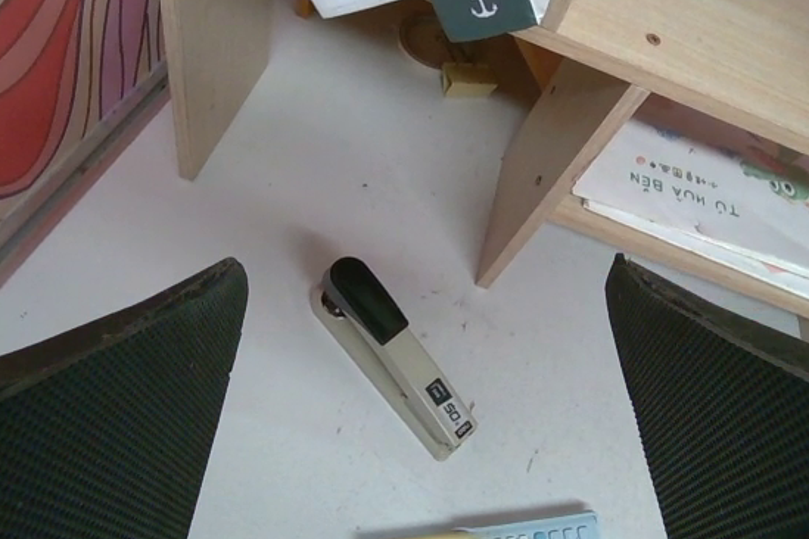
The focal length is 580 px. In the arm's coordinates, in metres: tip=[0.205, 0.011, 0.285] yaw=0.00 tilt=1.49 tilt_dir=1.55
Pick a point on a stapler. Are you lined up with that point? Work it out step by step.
Stapler: at (395, 357)
Spot straight below the gripper: (306, 470)
Error right in the image ≈ 0.045 m
Error up in the image ≈ 0.064 m
Image right, in the arm's axes = (cos(yaw), sin(yaw)) = (cos(0.00), sin(0.00)) = (1.000, 0.000)
Image up, in the arm's axes = (-sin(yaw), cos(yaw)) = (0.000, 1.000)
Move = error right · image right + error up · image up = 0.045 · (1.000, 0.000) + 0.064 · (0.000, 1.000) = (0.045, 0.064) m
New position = tip + move = (0.205, 0.011) + (0.045, 0.064) = (0.250, 0.075) m
Distance to move = √(0.045² + 0.064²) = 0.078 m
Lined up (within 0.02 m)? 0.078 ≥ 0.02, so no
